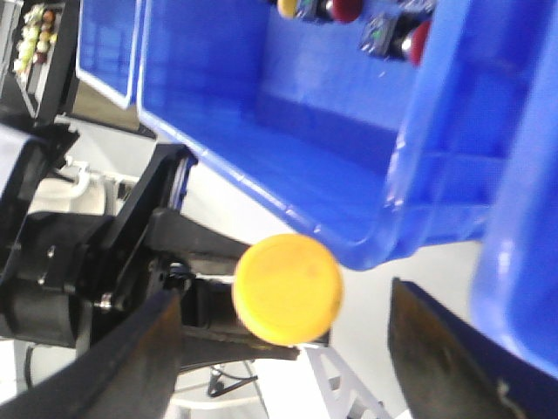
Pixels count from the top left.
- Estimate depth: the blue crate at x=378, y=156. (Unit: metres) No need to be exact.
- About 0.42m.
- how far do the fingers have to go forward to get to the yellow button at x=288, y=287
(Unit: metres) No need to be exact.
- About 0.04m.
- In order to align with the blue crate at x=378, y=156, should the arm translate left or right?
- Right.
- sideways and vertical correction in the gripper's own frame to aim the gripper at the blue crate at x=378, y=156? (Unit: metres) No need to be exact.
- Right 0.09m, down 0.04m.
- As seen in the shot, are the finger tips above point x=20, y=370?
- Yes.
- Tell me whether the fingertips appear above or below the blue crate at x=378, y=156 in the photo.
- Below.
